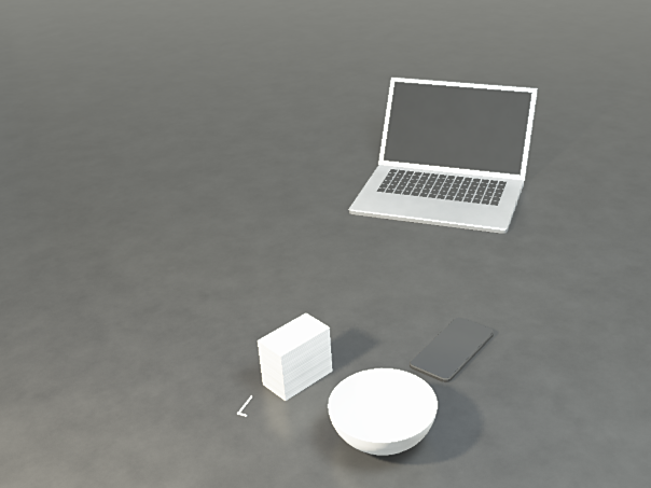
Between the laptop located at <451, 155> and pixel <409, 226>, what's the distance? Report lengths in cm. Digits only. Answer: 26
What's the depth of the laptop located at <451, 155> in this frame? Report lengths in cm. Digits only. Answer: 191
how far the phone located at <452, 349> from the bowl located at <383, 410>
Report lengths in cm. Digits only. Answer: 18
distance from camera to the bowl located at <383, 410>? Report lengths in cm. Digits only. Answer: 126
